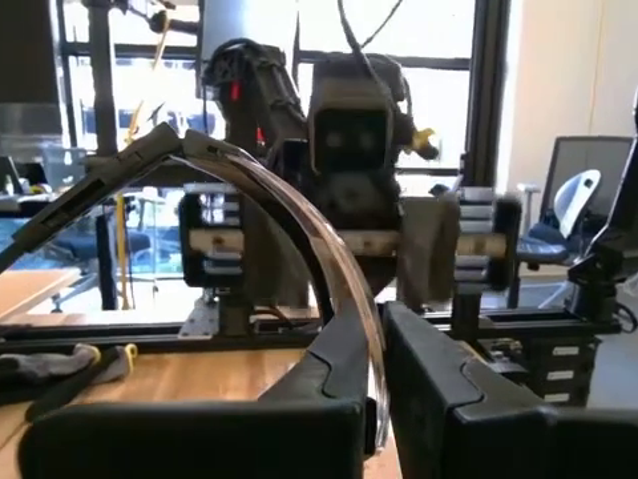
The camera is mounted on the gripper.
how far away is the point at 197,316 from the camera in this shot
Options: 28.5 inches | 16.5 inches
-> 28.5 inches
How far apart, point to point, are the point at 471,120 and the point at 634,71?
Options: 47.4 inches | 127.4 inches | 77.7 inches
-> 127.4 inches
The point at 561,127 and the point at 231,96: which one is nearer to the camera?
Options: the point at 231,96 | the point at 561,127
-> the point at 231,96
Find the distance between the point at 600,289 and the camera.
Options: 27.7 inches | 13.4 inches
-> 27.7 inches
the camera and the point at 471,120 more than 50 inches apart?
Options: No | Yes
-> No
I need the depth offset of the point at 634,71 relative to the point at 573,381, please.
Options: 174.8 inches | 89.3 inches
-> 89.3 inches
